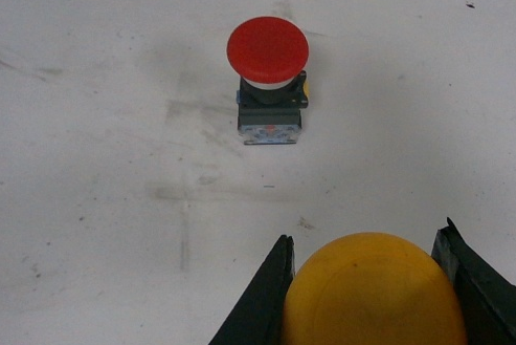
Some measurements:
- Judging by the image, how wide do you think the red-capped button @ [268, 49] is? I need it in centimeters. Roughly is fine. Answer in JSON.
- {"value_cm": 4}
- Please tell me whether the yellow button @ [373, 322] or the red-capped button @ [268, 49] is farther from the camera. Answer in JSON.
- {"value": "red-capped button"}
